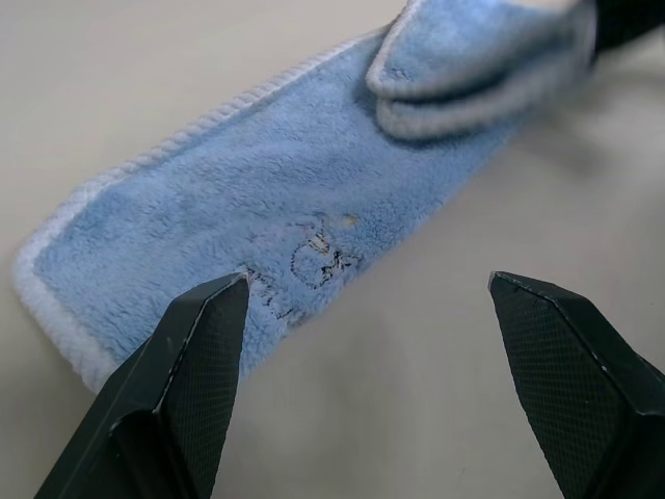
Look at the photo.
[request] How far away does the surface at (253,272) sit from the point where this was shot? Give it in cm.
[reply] 15 cm
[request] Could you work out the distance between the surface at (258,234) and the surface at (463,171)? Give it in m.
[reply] 0.10 m
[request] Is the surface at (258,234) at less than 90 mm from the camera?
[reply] no
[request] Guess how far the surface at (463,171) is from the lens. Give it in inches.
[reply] 8 in
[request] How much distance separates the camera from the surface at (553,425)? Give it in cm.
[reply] 8 cm
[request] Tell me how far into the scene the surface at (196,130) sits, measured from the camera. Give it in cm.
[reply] 20 cm
